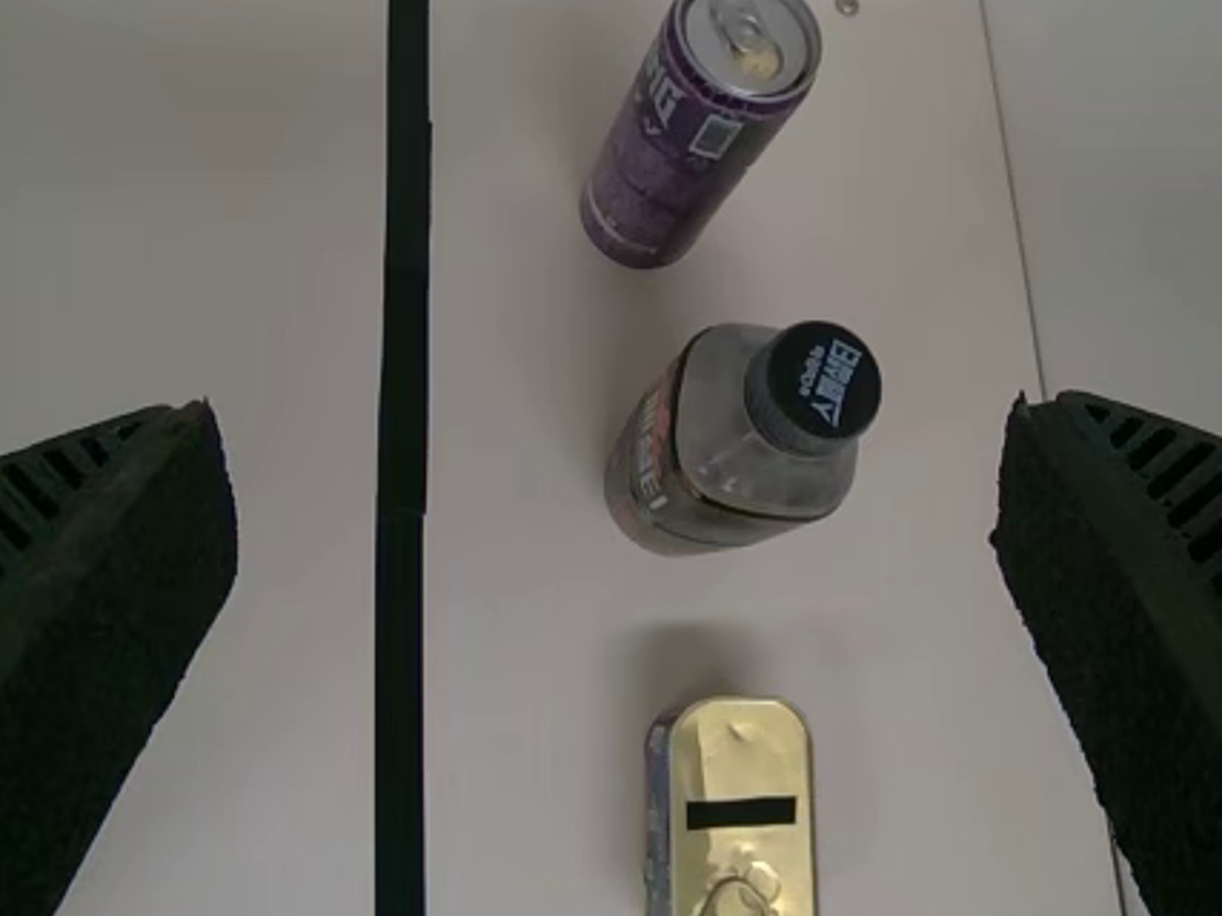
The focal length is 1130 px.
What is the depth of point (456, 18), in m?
0.53
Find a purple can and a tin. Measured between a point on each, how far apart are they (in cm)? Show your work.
Purple can: pixel (736, 50), depth ≈ 38.9 cm
Tin: pixel (731, 837), depth ≈ 40.9 cm
Gap across the image ≈ 28.1 cm
Depth gap = 40.9 - 38.9 = 2.0 cm
Straight-line distance = √(gap across the image² + depth gap²) = √(28.1² + 2.0²) = 28.2 cm
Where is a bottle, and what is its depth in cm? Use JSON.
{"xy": [736, 445], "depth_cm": 36.0}
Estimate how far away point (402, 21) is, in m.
0.52
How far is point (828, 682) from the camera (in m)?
0.49
